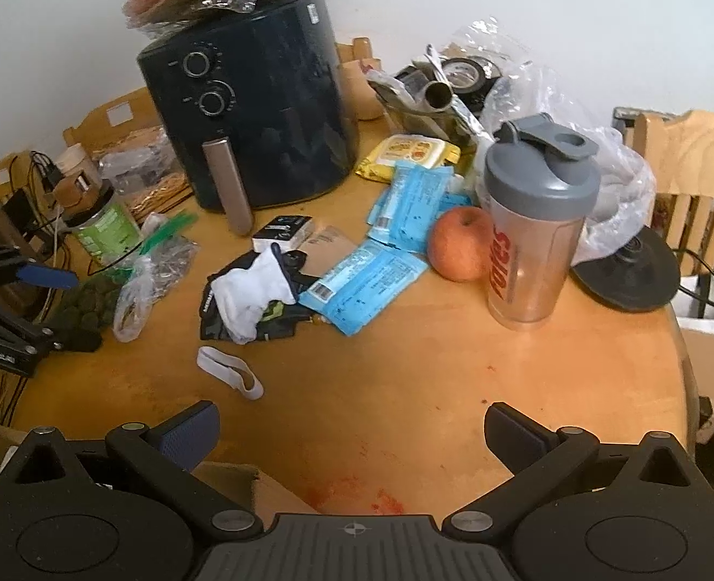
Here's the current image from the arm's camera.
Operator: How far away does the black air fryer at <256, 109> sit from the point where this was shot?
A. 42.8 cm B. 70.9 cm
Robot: A. 42.8 cm
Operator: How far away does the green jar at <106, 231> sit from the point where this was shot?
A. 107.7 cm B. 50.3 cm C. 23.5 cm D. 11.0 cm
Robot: B. 50.3 cm
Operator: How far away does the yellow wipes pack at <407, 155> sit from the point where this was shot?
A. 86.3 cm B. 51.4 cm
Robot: B. 51.4 cm
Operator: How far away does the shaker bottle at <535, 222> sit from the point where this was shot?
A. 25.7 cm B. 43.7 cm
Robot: A. 25.7 cm
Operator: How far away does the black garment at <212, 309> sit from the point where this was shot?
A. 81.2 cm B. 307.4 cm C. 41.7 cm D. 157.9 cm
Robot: C. 41.7 cm
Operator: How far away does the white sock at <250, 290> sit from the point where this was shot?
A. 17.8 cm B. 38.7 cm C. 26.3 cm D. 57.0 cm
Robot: B. 38.7 cm
